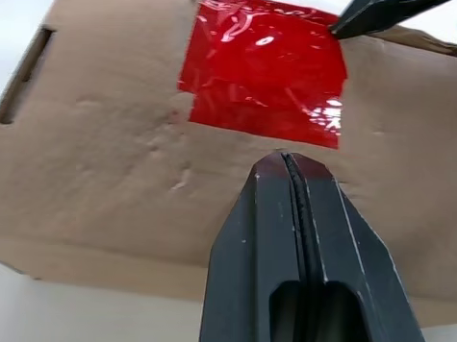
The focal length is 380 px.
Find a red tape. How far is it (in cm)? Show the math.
Position in the image: (264, 70)
Edges: (186, 54), (344, 81)
Apparent size = √((344 - 186)² + (81 - 54)²) = 160 px
Real size ≈ 4.9 cm
Depth = focal length · real size / apparent size = 380 · 4.9 / 160 = 11.6 cm
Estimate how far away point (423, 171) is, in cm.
10.8
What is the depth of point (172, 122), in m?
0.10
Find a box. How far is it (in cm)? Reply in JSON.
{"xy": [94, 184], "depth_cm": 8.9}
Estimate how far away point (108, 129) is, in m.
0.10
